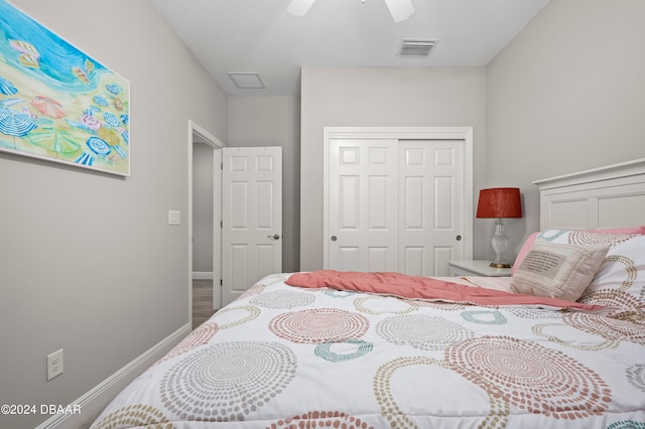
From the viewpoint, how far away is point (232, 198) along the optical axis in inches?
144

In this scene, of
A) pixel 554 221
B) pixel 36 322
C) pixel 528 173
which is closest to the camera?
pixel 36 322

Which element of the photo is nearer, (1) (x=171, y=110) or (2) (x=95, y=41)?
(2) (x=95, y=41)

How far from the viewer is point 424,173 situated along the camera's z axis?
3.26 meters

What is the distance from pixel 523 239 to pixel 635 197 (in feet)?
3.86

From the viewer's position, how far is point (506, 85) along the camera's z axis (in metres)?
2.83

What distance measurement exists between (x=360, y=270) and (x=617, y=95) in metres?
2.44

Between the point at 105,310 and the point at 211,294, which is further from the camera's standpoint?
the point at 211,294

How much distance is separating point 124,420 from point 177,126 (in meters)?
2.59

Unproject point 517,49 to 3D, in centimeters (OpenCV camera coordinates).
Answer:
(183, -155, 265)

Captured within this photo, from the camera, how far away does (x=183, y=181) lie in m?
2.78

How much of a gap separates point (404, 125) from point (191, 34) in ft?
7.62

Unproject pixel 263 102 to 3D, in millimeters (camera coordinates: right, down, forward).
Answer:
(-825, -1573, 3953)

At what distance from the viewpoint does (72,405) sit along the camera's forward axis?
1.53 meters

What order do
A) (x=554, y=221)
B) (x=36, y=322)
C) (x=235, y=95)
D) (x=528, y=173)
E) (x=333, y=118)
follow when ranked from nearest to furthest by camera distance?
(x=36, y=322), (x=554, y=221), (x=528, y=173), (x=333, y=118), (x=235, y=95)

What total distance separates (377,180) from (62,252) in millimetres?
2720

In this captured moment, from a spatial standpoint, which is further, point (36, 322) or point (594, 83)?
point (594, 83)

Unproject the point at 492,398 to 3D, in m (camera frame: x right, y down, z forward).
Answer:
(0.38, 0.41, 0.64)

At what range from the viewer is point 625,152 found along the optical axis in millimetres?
1655

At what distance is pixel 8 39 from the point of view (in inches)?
47.8

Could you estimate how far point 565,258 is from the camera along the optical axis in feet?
4.25

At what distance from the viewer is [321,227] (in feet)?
10.6

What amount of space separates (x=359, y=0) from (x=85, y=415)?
3.32 metres
